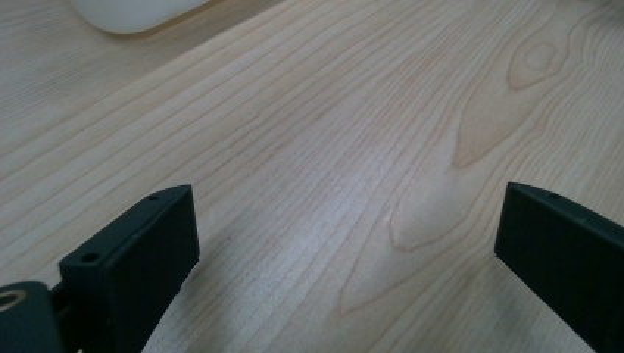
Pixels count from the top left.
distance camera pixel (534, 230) 8 cm
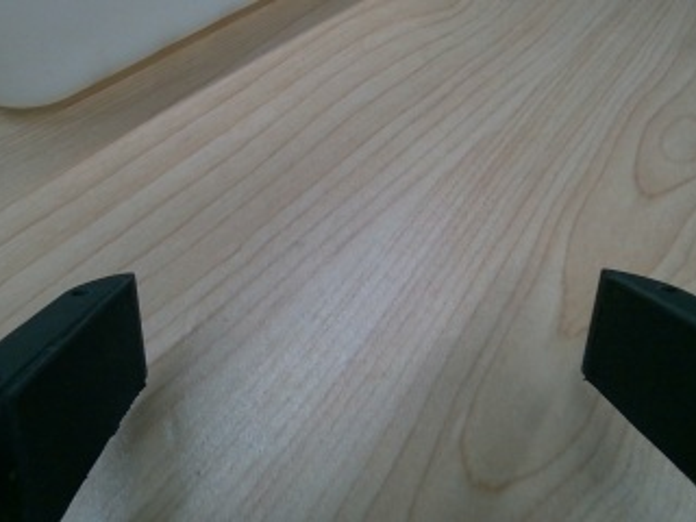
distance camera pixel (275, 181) 13 cm
